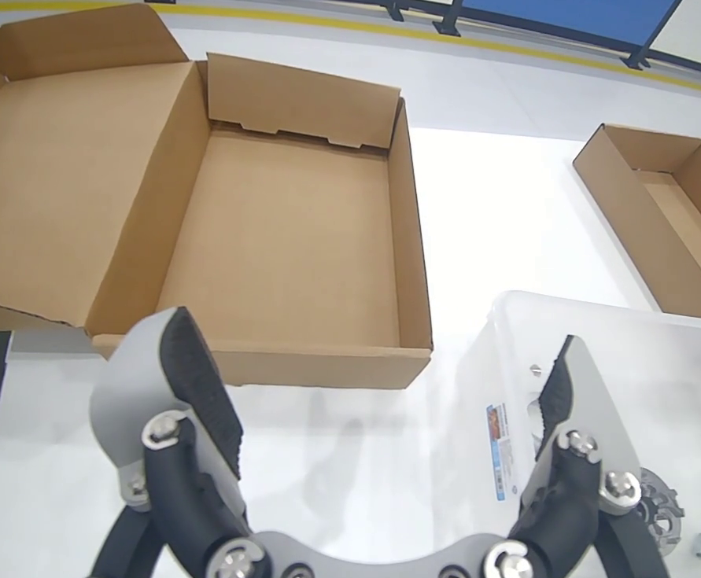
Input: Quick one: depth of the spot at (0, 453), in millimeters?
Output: Around 235 mm.
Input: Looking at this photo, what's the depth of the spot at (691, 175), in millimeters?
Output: Around 541 mm.
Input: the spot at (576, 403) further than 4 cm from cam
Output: Yes.
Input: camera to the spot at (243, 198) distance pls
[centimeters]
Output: Around 39.8 cm.
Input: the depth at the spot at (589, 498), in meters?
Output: Around 0.068 m.
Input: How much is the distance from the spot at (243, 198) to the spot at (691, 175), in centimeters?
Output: Around 63.9 cm.
